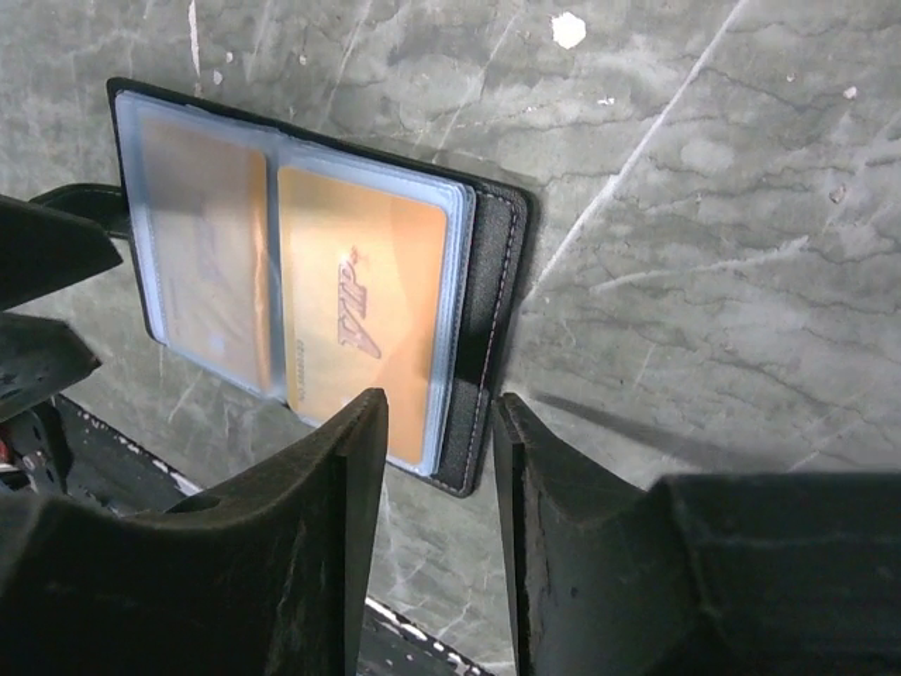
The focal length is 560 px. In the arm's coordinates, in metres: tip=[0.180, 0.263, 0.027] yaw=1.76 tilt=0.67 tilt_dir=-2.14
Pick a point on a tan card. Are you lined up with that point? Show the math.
Tan card: pixel (361, 247)
Spot straight below the gripper: (470, 378)
Error right in the image: about -0.032 m
Error up in the image: about 0.036 m
Image right, in the arm's axes = (cos(yaw), sin(yaw)) = (cos(1.76), sin(1.76)) = (-0.188, 0.982)
Image up, in the arm's axes = (-sin(yaw), cos(yaw)) = (-0.982, -0.188)
Move = error right * image right + error up * image up = -0.032 * (-0.188, 0.982) + 0.036 * (-0.982, -0.188) = (-0.029, -0.038) m
Target = tip + move = (0.180, 0.263) + (-0.029, -0.038) = (0.151, 0.225) m
Length of the move = sqrt((-0.029)^2 + (-0.038)^2) = 0.048 m
Lined up (within 0.02 m)? 0.048 >= 0.02, so no
